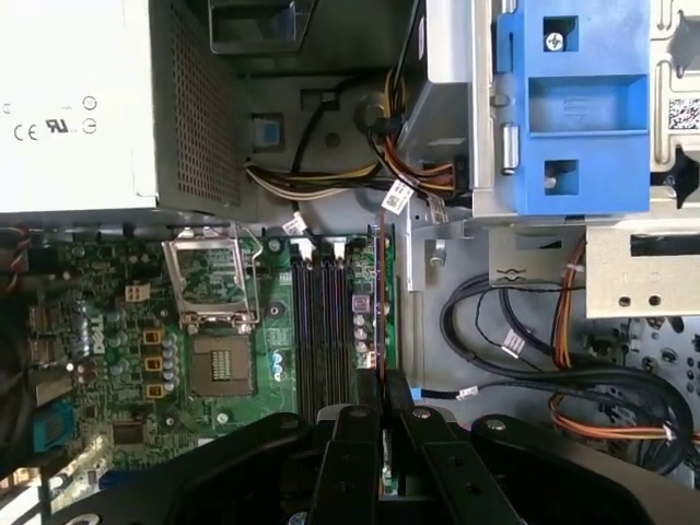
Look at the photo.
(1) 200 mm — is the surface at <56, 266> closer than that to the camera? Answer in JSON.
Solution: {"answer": false}
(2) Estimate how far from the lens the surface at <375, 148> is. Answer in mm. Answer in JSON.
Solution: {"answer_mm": 246}
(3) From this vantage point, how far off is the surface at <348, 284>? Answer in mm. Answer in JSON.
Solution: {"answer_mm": 284}
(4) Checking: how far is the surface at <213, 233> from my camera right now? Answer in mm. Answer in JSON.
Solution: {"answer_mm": 261}
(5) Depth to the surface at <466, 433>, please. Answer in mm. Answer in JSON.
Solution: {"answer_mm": 110}
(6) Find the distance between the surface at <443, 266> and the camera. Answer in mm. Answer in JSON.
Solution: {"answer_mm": 302}
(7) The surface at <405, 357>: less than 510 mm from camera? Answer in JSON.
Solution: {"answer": true}
